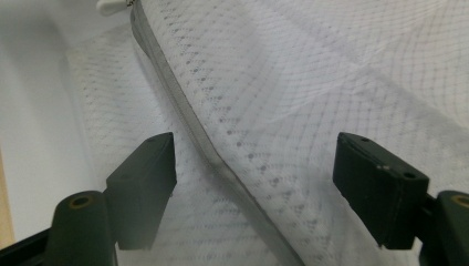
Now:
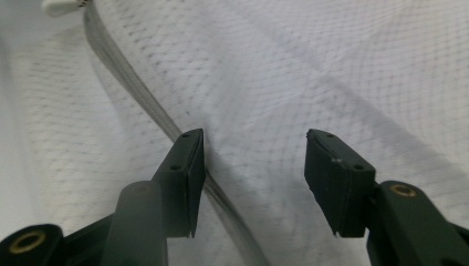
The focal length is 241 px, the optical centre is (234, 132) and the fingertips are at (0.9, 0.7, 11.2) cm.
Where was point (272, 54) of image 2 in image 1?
[309, 49]
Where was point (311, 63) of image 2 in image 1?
[349, 57]
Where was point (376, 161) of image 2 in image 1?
[420, 152]
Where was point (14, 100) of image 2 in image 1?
[73, 91]
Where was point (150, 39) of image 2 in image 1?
[191, 37]
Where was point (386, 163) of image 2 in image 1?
[431, 155]
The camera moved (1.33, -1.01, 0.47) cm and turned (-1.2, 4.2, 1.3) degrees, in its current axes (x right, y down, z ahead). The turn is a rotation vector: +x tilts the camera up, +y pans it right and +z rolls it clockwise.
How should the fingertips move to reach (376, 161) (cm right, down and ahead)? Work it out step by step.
In image 1: (420, 152)
Lens distortion: small
With the camera's turn undone = (420, 152) rotated by (1.2, -4.2, -1.3) degrees = (393, 142)
Shift in y = 142 - 161 = -19 px
Pixels from centre = 142 - 132 = 10 px
Depth = (focal length * move down - pixels from centre * move ahead) / shift = (241 * (-1.01) - 10 * 0.47) / (-19) = (-243.41 - 4.7) / (-19) = -248.11 / (-19) = 13.1 cm
Right of the camera = (x - centre x) * depth / focal length = (376 - 234) * 13.1 / 241 = 7.7 cm
Down from the camera = (y - centre y) * depth / focal length = (161 - 132) * 13.1 / 241 = 1.6 cm
Offset = (right, down, depth) - fingertips = (7.7, 1.6, 13.1) - (0.9, 0.7, 11.2) = (6.8, 0.9, 1.9) cm
Between the fingers? no
